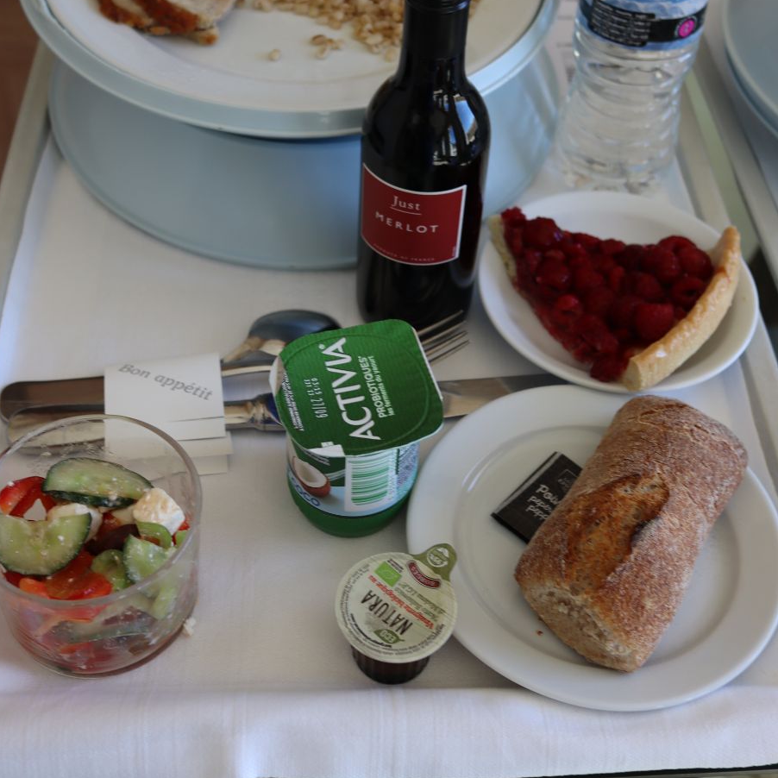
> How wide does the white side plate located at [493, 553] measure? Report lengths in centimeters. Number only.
14.7
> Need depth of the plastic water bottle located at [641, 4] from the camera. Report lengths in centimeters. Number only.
73.9
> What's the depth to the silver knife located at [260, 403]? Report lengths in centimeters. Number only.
68.5
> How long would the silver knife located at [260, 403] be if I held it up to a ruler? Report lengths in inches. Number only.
9.0
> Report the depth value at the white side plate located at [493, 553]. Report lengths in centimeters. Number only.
64.1
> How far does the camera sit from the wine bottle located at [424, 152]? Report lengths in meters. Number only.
0.664
